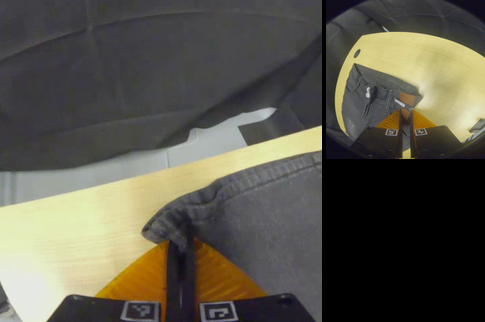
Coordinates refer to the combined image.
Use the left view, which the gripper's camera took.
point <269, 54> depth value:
66.8 cm
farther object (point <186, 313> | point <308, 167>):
point <308, 167>
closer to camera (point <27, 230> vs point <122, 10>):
point <27, 230>
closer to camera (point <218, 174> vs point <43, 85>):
point <218, 174>
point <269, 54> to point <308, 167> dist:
72.4 cm
